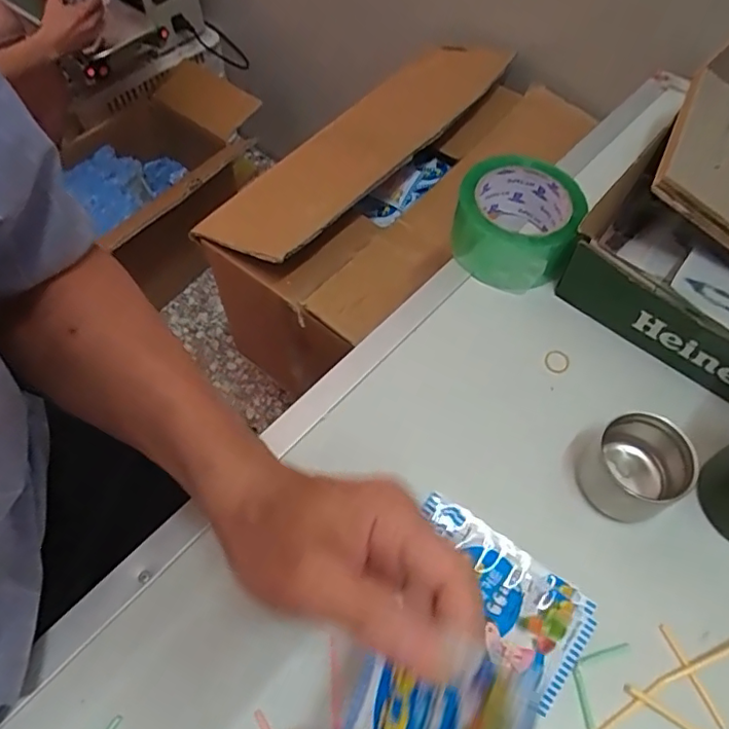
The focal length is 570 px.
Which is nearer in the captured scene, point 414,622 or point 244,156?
point 414,622

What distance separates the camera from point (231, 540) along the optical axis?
252 mm

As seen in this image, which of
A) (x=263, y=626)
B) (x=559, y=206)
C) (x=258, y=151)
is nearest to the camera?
(x=263, y=626)

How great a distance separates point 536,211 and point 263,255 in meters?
0.289

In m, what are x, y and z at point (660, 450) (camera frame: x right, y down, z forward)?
(0.205, 0.060, 0.394)

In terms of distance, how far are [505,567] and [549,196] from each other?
319mm

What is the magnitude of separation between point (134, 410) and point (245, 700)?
18.1 cm

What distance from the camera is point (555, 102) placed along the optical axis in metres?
0.782

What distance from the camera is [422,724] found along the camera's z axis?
220 millimetres

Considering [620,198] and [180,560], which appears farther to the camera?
[620,198]

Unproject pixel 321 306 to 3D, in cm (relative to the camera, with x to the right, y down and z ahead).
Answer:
(-4.7, -6.3, 62.5)

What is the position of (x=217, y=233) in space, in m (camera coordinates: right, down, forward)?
(-0.172, -0.153, 0.672)

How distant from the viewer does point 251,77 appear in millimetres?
1305

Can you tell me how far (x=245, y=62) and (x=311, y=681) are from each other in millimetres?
1303

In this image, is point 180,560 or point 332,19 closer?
point 180,560

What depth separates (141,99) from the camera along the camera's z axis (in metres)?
1.284

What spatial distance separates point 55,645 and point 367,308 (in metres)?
0.392

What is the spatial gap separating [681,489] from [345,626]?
0.250 metres

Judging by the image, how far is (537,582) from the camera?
1.180ft

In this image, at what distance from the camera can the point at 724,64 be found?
2.032 feet

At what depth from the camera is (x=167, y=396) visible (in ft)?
1.001

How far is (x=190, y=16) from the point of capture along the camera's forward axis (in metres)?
1.289

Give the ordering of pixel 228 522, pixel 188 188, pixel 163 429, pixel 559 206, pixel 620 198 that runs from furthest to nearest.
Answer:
1. pixel 188 188
2. pixel 620 198
3. pixel 559 206
4. pixel 163 429
5. pixel 228 522
